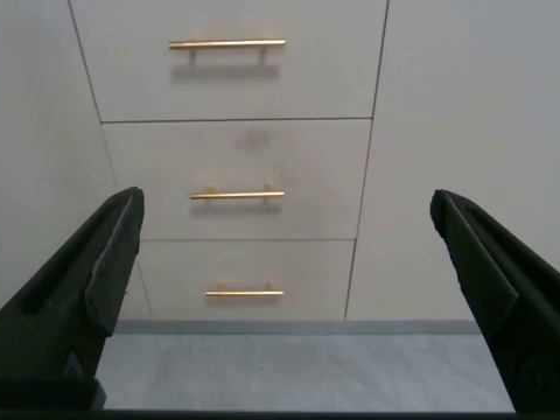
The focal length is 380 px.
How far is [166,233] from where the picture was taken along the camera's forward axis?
0.677m

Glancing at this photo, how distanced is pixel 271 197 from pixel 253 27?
0.257 m

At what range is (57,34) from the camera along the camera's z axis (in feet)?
1.579

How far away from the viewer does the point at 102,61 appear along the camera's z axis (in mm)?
502

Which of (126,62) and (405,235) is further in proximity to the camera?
(405,235)

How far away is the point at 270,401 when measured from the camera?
0.741 metres

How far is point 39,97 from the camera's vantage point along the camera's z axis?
528 mm

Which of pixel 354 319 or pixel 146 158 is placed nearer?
pixel 146 158

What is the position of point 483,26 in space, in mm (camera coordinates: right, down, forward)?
(260, -235, 498)

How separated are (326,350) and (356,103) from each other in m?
0.534

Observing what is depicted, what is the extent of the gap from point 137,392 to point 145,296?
0.626 ft

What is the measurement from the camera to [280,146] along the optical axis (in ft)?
1.917

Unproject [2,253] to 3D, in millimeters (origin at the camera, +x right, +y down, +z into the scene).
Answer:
(-530, 84, 702)

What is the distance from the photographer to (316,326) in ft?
2.841

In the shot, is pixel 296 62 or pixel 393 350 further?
pixel 393 350

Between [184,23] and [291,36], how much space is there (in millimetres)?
137

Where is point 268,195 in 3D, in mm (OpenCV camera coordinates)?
(-19, -23, 623)

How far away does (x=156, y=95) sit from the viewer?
531 mm

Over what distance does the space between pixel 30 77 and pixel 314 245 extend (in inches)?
20.25

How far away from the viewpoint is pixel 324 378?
780mm

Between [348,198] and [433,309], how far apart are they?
1.182ft
